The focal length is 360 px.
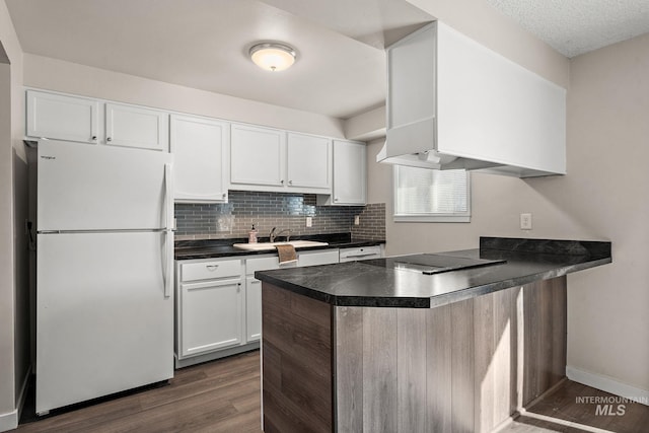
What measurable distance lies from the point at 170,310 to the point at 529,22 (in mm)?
3053

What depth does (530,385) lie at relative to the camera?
223 cm

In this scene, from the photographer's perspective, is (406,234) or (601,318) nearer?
(601,318)

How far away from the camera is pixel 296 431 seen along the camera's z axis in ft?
5.17

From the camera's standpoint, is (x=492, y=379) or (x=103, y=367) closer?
(x=492, y=379)

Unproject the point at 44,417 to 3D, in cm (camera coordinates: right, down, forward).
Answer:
(-175, 125, 223)

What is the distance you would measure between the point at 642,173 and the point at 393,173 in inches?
87.5

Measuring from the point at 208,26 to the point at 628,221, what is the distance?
2943 millimetres

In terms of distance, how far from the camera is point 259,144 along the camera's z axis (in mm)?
3627

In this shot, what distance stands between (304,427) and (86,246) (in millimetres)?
1813

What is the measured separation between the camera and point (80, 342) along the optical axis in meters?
2.33

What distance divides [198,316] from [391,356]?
202cm

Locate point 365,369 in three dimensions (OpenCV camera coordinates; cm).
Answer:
(16, 61, 142)

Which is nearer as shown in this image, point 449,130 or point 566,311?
point 449,130

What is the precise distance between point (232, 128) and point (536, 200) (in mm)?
2710

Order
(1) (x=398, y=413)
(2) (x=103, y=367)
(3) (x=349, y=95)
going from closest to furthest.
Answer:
(1) (x=398, y=413), (2) (x=103, y=367), (3) (x=349, y=95)

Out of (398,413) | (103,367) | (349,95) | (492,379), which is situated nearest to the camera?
(398,413)

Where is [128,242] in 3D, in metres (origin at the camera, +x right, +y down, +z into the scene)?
(-1.35, 0.18, 2.47)

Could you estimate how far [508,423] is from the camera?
2027 mm

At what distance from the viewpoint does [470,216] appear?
3.22 meters

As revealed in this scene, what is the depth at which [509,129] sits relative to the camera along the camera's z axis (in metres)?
2.09

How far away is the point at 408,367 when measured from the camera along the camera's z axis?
1.54 metres

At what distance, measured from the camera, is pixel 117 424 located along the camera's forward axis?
7.06 feet
